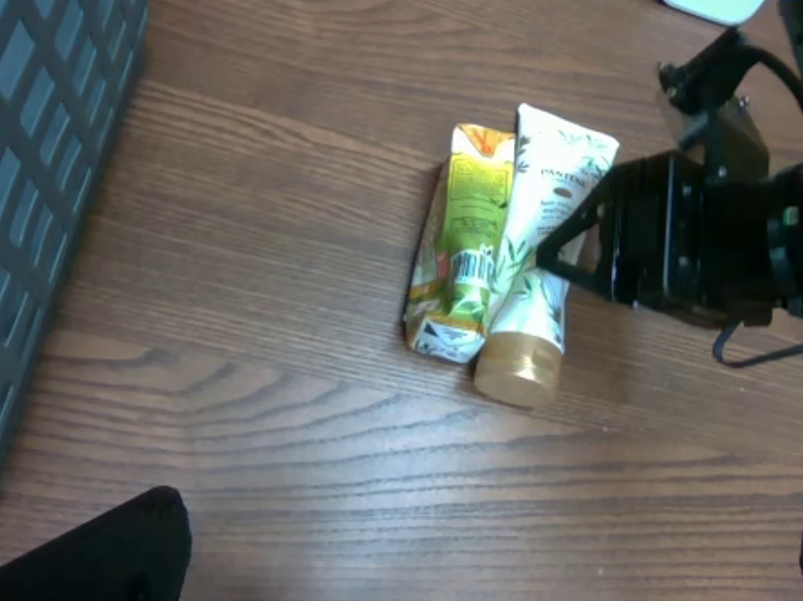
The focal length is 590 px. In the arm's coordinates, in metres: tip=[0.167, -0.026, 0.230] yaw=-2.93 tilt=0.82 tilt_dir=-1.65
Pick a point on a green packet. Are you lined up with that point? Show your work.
Green packet: pixel (453, 275)
Spot straight below the gripper: (351, 511)
Gap right in the image ≈ 0.039 m
Gap up in the image ≈ 0.119 m
Image right, in the arm's axes = (cos(yaw), sin(yaw)) = (cos(-2.93), sin(-2.93)) = (-0.978, -0.210)
Image up, in the arm's axes = (-sin(yaw), cos(yaw)) = (0.210, -0.978)
Move = gap right · image right + gap up · image up = 0.039 · (-0.978, -0.210) + 0.119 · (0.210, -0.978) = (-0.013, -0.125) m
New position = tip + move = (0.167, -0.026) + (-0.013, -0.125) = (0.154, -0.151) m
Length of the move = √((-0.013)² + (-0.125)²) = 0.126 m
Lined up (within 0.02 m)? 0.126 ≥ 0.02, so no
